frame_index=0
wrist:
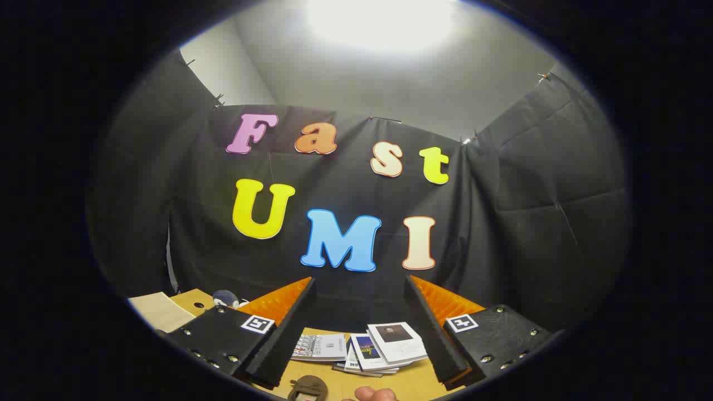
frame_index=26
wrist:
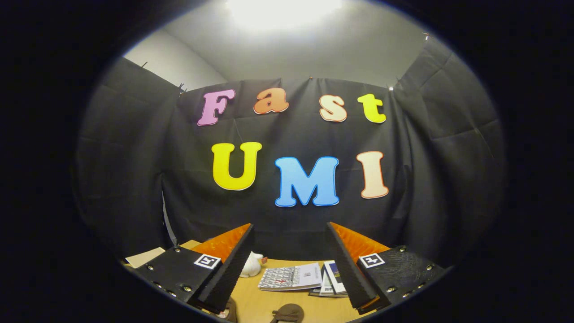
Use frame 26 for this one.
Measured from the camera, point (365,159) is 85 cm away.
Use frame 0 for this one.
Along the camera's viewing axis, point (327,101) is 210 cm out.
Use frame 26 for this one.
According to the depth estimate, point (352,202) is 80 cm from the camera.
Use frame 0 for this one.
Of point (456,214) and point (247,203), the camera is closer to point (247,203).
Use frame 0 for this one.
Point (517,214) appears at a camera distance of 62 cm.
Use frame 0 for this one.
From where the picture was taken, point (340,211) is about 92 cm away.
